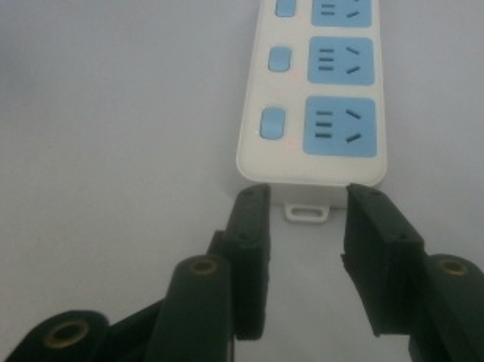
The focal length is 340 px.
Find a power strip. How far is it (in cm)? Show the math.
Location: (323, 95)
Edges: (245, 110), (383, 110)
Size in pixels = 383 - 245 = 138 px
Physical size ≈ 6.9 cm
Depth = focal length · physical size / size in pixels = 340 · 6.9 / 138 = 17.0 cm
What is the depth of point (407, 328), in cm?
7.5
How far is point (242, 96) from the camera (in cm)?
21.1
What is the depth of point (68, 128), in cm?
20.4
